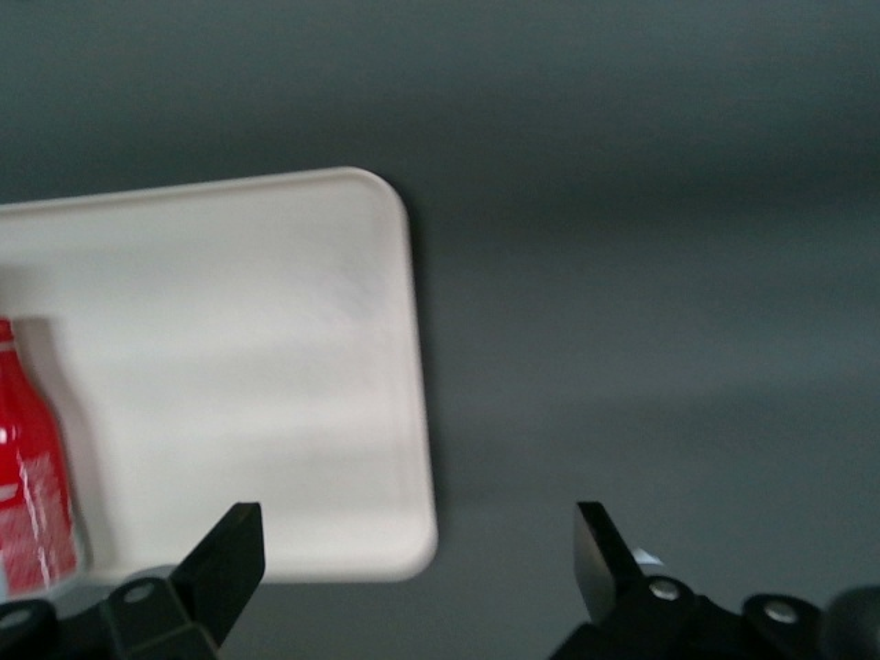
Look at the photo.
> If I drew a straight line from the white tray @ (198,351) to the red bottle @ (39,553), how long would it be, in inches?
6.4
